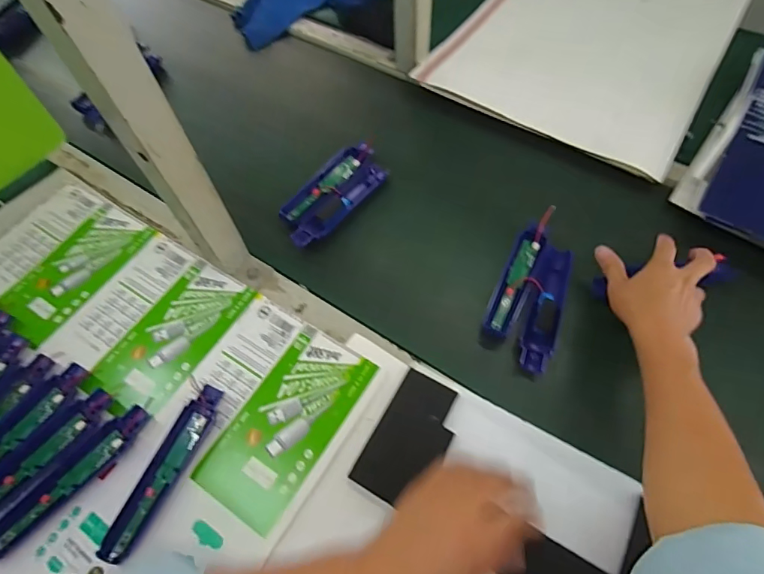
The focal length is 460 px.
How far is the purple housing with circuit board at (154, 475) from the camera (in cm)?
44.9
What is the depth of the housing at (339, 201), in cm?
63.5
